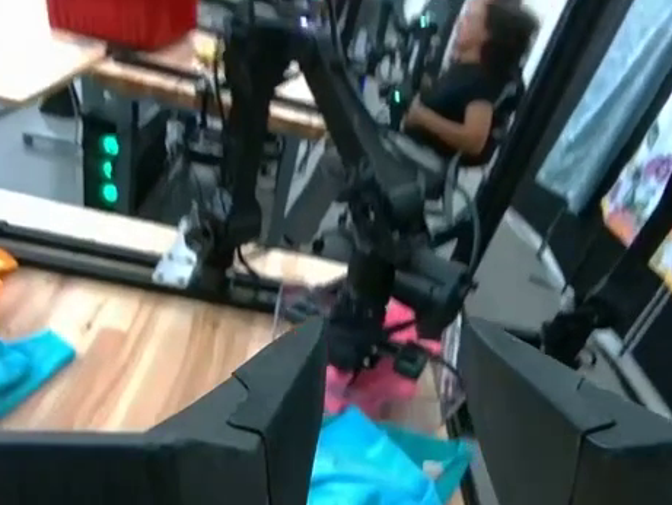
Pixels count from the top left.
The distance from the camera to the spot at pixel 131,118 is 1.84 m.
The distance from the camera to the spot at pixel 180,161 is 2.76 m.
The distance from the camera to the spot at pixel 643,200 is 2.44 m.
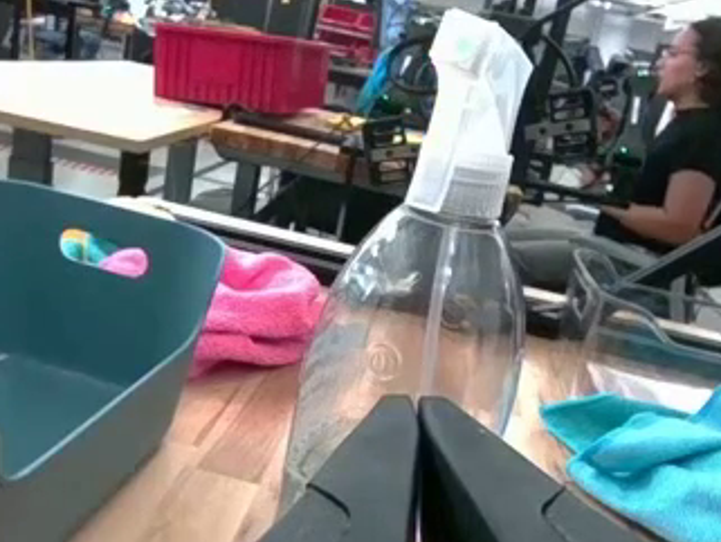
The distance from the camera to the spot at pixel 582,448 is 0.52 m.
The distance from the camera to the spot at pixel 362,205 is 1.93 m.
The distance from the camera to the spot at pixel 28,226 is 0.45 m.
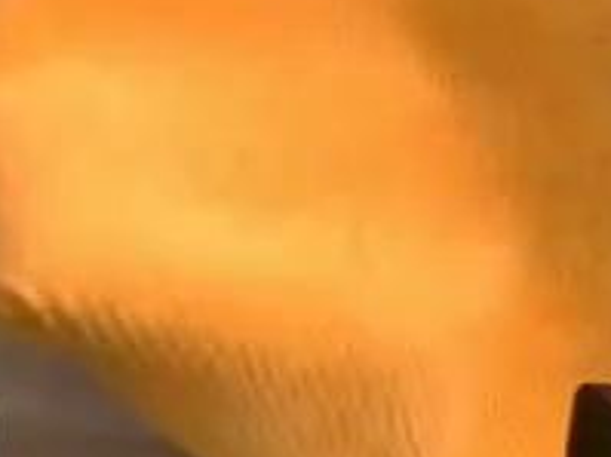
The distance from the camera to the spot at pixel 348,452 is 0.13 m.
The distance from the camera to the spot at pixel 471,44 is 0.13 m.
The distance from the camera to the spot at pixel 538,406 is 0.14 m.
